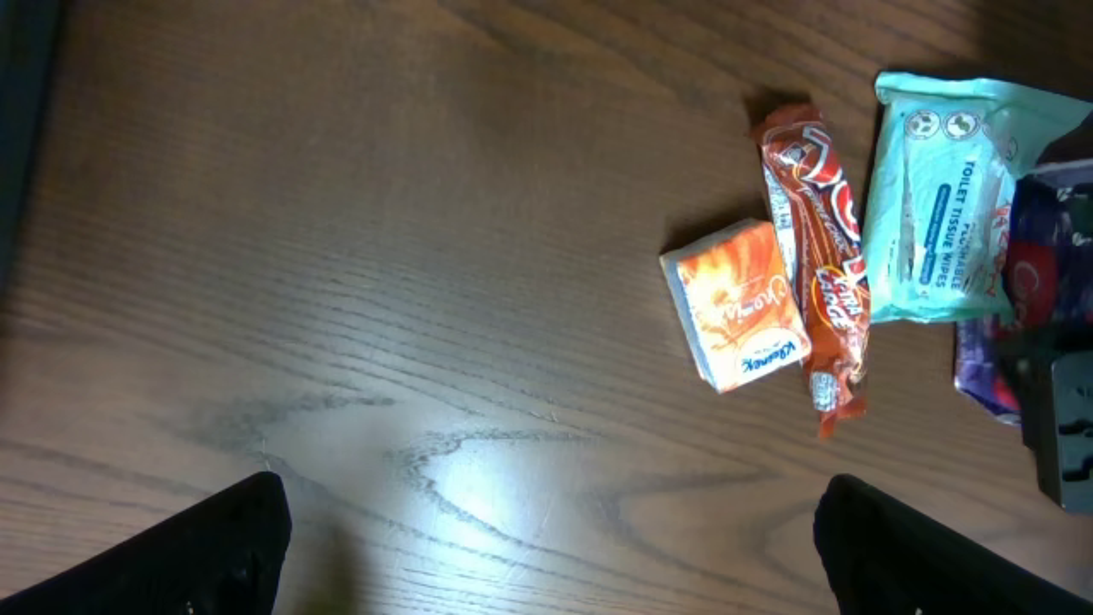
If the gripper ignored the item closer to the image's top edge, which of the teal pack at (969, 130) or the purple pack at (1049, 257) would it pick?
the purple pack

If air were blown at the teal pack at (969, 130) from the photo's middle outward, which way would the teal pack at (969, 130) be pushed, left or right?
right

